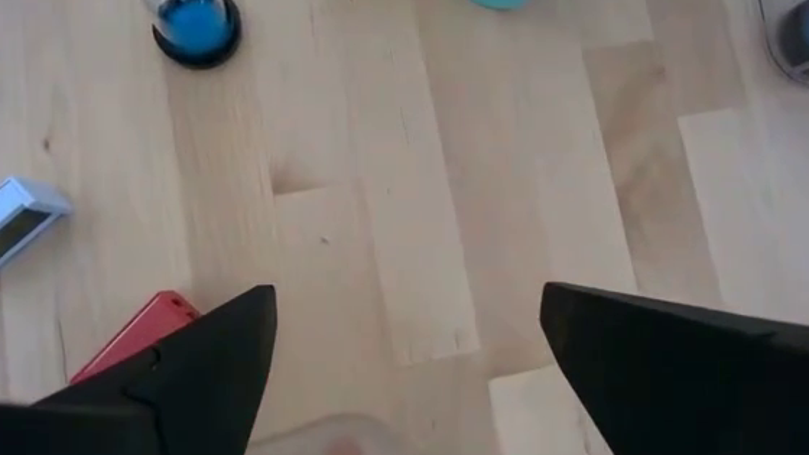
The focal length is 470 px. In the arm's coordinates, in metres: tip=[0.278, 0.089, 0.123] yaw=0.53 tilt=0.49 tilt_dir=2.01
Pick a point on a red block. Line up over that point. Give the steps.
Red block: at (168, 312)
Spot straight below the gripper: (378, 296)
Error right in the picture ≈ -0.098 m
Error up in the picture ≈ -0.007 m
Picture right, in the arm's axes = (cos(yaw), sin(yaw)) = (cos(0.53), sin(0.53)) = (0.863, 0.506)
Picture up, in the arm's axes = (-sin(yaw), cos(yaw)) = (-0.506, 0.863)
Move = error right * picture right + error up * picture up = -0.098 * (0.863, 0.506) + (-0.007) * (-0.506, 0.863) = (-0.081, -0.056) m
Target = tip + move = (0.278, 0.089) + (-0.081, -0.056) = (0.197, 0.033) m
Length of the move = sqrt((-0.081)^2 + (-0.056)^2) = 0.098 m
Lined up to begin with (within 0.02 m)? 0.098 >= 0.02, so no
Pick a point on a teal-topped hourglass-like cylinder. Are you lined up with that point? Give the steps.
Teal-topped hourglass-like cylinder: at (197, 16)
Spot straight below the gripper: (378, 296)
Error right in the picture ≈ -0.090 m
Error up in the picture ≈ 0.135 m
Picture right, in the arm's axes = (cos(yaw), sin(yaw)) = (cos(0.53), sin(0.53)) = (0.863, 0.506)
Picture up, in the arm's axes = (-sin(yaw), cos(yaw)) = (-0.506, 0.863)
Move = error right * picture right + error up * picture up = -0.090 * (0.863, 0.506) + 0.135 * (-0.506, 0.863) = (-0.146, 0.071) m
Target = tip + move = (0.278, 0.089) + (-0.146, 0.071) = (0.132, 0.160) m
Length of the move = sqrt((-0.146)^2 + 0.071^2) = 0.162 m
Lined up (within 0.02 m)? 0.162 >= 0.02, so no
